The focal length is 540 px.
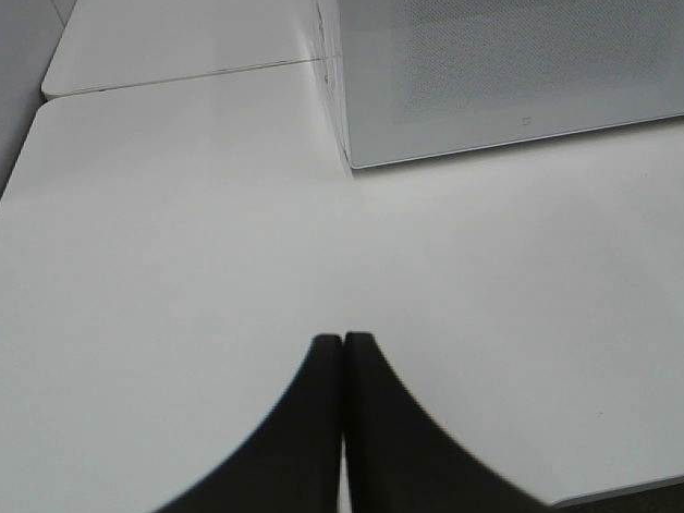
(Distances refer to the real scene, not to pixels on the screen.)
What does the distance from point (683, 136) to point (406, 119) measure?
0.294 meters

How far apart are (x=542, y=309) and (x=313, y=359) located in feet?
1.224

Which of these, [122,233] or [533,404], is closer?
[533,404]

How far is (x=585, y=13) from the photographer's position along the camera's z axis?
1.475 feet

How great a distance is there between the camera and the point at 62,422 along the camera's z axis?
40.8 cm

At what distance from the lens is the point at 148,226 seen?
0.536m

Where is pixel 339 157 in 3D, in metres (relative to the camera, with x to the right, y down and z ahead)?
(-0.003, -0.108, 0.580)

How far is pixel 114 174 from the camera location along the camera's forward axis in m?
0.593

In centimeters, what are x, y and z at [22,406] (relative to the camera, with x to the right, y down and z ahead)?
(-24.3, 11.4, 41.8)

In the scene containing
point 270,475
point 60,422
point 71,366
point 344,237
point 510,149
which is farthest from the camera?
point 510,149

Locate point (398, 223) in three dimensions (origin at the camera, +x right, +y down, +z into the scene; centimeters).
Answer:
(5.3, -3.1, 50.8)

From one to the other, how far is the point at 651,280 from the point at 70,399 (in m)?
0.469

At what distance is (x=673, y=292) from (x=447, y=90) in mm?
252

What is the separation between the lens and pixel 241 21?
2.659 feet

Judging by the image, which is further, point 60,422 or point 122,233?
point 122,233

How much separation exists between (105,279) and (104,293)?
0.017 meters

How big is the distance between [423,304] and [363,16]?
236mm

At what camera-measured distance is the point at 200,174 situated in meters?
0.581

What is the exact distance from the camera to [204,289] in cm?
47.8

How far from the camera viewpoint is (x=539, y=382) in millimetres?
396

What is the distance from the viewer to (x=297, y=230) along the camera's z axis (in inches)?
20.25

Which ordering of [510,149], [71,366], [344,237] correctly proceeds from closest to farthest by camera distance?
[71,366] < [344,237] < [510,149]

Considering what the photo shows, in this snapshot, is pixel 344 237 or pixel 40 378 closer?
pixel 40 378
